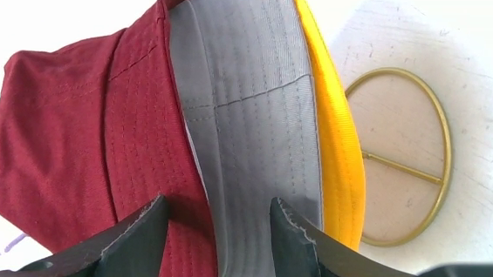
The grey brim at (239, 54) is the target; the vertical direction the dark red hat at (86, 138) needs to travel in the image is up.
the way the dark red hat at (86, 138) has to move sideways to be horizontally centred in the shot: right.
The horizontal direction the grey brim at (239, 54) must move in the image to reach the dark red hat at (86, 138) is left.
